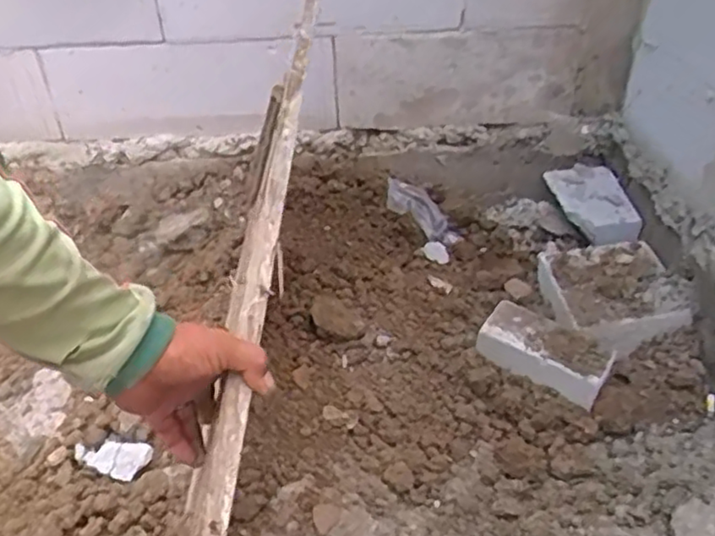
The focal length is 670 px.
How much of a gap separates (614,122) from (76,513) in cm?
117.1

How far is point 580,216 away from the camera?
4.330 ft

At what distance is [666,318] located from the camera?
109.3cm

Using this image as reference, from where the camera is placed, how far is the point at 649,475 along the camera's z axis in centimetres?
90.6

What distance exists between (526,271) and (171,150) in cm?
78.0

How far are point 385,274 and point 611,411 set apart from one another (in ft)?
1.414

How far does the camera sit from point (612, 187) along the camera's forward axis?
1.353 m

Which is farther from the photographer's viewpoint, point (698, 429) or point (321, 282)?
point (321, 282)

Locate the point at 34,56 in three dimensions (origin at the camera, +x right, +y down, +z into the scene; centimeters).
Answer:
(-63.6, -41.6, 131.1)

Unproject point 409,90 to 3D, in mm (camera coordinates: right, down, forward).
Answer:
(107, -364, 1371)

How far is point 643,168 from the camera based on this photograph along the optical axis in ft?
4.075

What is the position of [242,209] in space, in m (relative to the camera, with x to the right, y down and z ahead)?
(-0.231, -0.118, 1.337)

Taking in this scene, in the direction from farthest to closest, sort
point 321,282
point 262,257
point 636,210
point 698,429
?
point 636,210
point 321,282
point 698,429
point 262,257

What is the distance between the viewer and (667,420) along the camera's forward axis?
3.364 feet

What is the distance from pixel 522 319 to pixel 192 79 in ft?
2.655

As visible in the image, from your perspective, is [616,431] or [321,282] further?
[321,282]

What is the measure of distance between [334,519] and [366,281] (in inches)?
19.20

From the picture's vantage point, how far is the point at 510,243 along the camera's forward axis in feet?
4.532

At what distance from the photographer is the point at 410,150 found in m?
1.413

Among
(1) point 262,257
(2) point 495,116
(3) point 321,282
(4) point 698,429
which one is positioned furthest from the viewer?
(2) point 495,116

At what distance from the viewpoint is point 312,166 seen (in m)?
1.389

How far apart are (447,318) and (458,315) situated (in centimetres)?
2.5

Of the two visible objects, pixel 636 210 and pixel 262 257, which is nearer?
pixel 262 257
